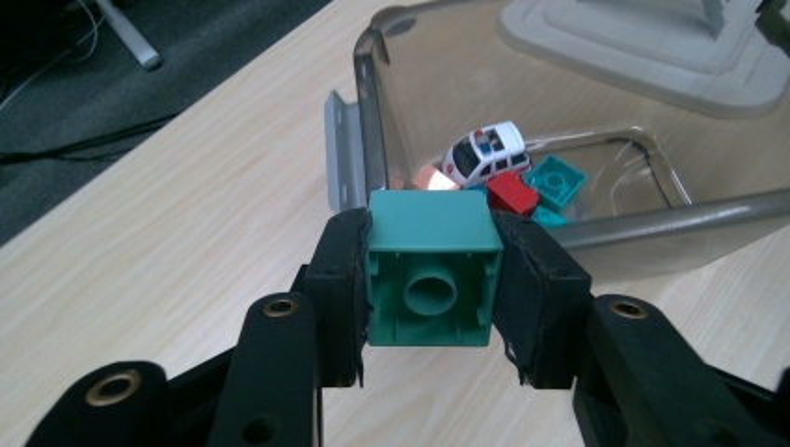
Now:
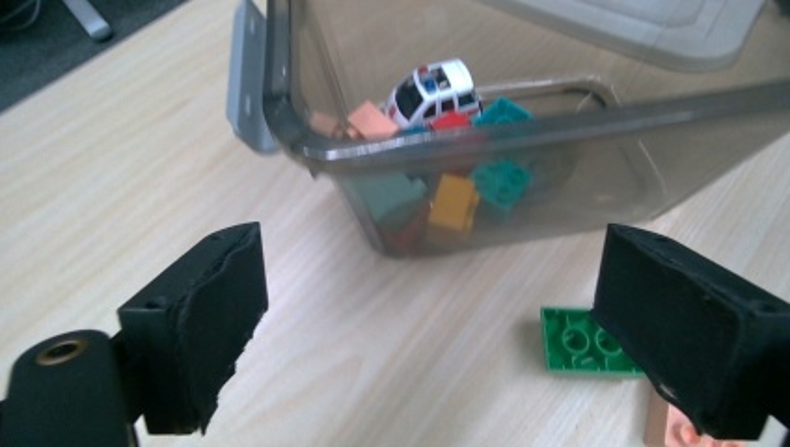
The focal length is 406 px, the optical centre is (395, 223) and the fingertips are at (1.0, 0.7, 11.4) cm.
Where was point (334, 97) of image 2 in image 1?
[402, 160]
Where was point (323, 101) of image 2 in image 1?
[395, 166]
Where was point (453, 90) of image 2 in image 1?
[507, 151]
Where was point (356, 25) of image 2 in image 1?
[417, 86]
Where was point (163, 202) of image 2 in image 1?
[248, 251]
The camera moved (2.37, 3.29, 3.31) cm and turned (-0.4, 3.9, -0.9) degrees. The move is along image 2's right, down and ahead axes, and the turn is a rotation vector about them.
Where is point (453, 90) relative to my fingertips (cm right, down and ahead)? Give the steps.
In image 1: (507, 151)
Lens distortion: small
Corrected for the turn = (507, 151) rotated by (0.4, -3.9, 0.9) degrees = (479, 151)
Shift in y = 151 − 90 = 61 px
Pixels from centre = 151 − 223 = -72 px
Depth = (focal length × move down − pixels from centre × move ahead) / shift = (406 × 3.29 − (-72) × 3.31) / 61 = (1335.74 − (-238.32)) / 61 = 1574.06 / 61 = 25.8 cm
Right of the camera ≈ 3.8 cm
Down from the camera ≈ -8.6 cm
Offset = (right, down, depth) − fingertips = (3.8, -8.6, 25.8) − (1.0, 0.7, 11.4) = (2.8, -9.3, 14.4) cm
Between the fingers? no
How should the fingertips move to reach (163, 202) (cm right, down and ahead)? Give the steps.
In image 1: (248, 251)
Lens distortion: small
Corrected for the turn = (248, 251) rotated by (0.4, -3.9, 0.9) degrees = (216, 246)
Shift in x = 216 − 163 = 53 px
Pixels from centre = 216 − 395 = -179 px
Depth = (focal length × move right − pixels from centre × move ahead) / shift = (406 × 2.37 − (-179) × 3.31) / 53 = (962.22 − (-592.49)) / 53 = 1554.71 / 53 = 29.3 cm
Right of the camera = (x − centre x) × depth / focal length = (163 − 395) × 29.3 / 406 = -16.7 cm
Down from the camera = (y − centre y) × depth / focal length = (202 − 223) × 29.3 / 406 = -1.5 cm
Offset = (right, down, depth) − fingertips = (-16.7, -1.5, 29.3) − (1.0, 0.7, 11.4) = (-17.7, -2.2, 17.9) cm
Between the fingers? no
